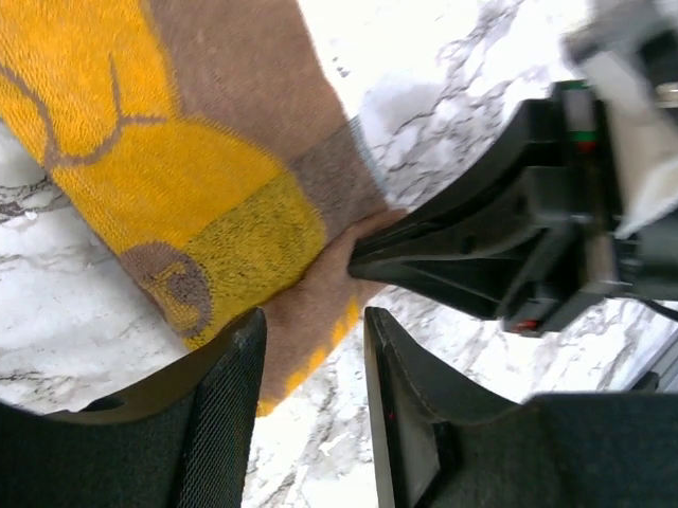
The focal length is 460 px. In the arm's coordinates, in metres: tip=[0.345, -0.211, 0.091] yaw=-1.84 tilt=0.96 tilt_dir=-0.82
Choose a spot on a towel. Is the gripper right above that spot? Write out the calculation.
Towel: at (162, 97)
Going straight down, the gripper lands at: (234, 290)
Gap right in the picture ~ -0.027 m
Gap up in the picture ~ 0.078 m
Picture right, in the arm's axes = (cos(yaw), sin(yaw)) = (cos(-1.84), sin(-1.84)) = (-0.266, -0.964)
Picture up, in the arm's axes = (-sin(yaw), cos(yaw)) = (0.964, -0.266)
Move = gap right * picture right + gap up * picture up = -0.027 * (-0.266, -0.964) + 0.078 * (0.964, -0.266) = (0.082, 0.005) m
New position = tip + move = (0.345, -0.211) + (0.082, 0.005) = (0.427, -0.206) m
Length of the move = sqrt(0.082**2 + 0.005**2) = 0.082 m
Lined up (within 0.02 m)? 0.082 >= 0.02, so no
